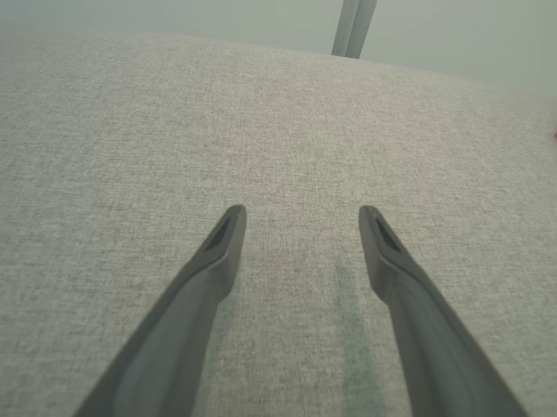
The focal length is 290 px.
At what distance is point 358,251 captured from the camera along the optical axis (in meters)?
0.13

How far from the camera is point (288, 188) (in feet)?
0.49

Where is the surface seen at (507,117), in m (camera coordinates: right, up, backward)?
(0.210, 0.084, -0.245)

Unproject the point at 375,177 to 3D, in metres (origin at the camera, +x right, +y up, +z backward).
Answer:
(0.056, 0.018, -0.162)

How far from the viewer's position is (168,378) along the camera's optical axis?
0.198ft

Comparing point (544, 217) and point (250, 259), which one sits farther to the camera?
point (544, 217)

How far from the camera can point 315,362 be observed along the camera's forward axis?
10.0 centimetres

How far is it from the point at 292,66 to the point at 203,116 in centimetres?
11.8

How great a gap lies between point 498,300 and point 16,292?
193mm

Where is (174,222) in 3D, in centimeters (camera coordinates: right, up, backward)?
(-4.5, -0.6, -12.7)

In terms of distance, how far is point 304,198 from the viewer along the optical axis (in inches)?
5.71

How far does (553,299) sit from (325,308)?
0.11 metres

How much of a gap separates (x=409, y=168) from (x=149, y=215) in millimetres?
146

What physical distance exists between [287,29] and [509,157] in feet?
1.63

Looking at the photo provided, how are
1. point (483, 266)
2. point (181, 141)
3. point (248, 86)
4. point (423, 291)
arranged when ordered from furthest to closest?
point (248, 86) → point (181, 141) → point (483, 266) → point (423, 291)

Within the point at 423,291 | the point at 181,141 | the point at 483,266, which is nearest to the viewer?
the point at 423,291

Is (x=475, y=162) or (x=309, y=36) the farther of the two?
(x=309, y=36)

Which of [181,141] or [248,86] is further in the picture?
[248,86]

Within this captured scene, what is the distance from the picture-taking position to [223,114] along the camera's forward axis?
0.18m

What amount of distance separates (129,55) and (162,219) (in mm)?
176

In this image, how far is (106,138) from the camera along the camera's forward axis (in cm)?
15.6

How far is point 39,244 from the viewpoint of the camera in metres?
0.11

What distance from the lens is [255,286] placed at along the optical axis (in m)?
0.11
